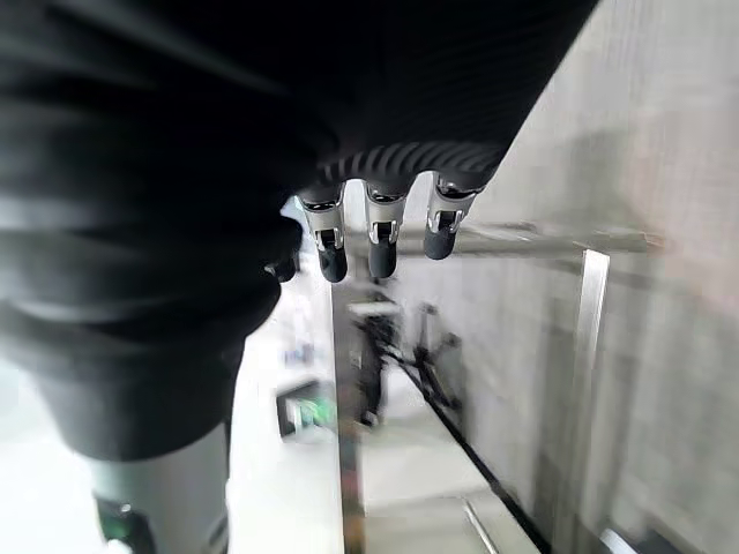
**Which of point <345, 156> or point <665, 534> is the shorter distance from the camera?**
Point <345, 156>.

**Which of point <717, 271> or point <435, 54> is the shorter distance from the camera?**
Point <435, 54>.

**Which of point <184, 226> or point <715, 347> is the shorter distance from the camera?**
Point <184, 226>.

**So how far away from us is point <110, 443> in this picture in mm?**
61 millimetres.

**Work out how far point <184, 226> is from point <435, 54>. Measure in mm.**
45 millimetres.

